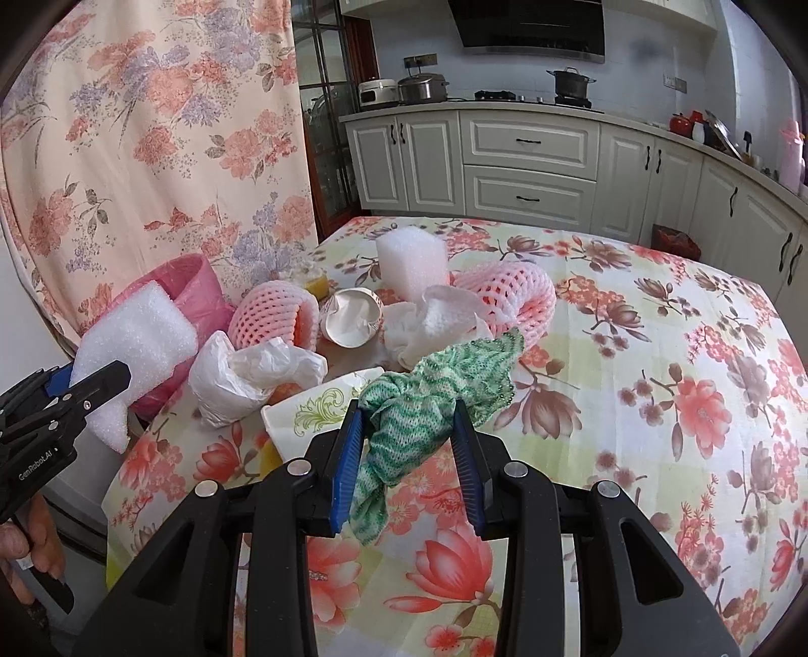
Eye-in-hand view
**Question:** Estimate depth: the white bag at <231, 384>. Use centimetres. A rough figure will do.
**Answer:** 22 cm, roughly.

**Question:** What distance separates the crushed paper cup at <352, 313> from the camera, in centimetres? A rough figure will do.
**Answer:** Roughly 27 cm.

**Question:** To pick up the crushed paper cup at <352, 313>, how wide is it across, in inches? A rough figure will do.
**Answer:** I'd estimate 2 in.

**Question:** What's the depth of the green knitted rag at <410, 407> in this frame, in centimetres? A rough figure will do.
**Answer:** I'd estimate 12 cm.

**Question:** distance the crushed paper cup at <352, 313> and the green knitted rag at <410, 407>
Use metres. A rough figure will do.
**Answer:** The distance is about 0.17 m.

